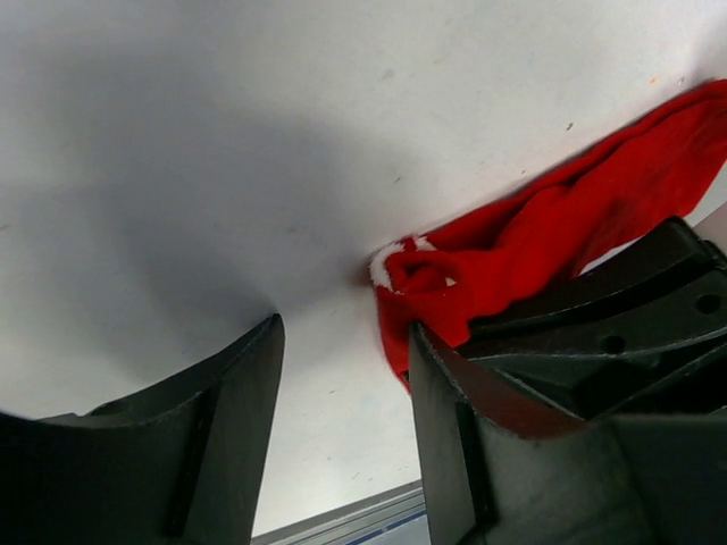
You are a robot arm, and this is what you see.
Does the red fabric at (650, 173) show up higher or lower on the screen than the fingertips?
Higher

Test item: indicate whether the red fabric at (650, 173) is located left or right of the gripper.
Right

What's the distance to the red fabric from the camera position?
Approximately 7.9 in

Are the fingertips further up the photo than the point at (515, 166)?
No

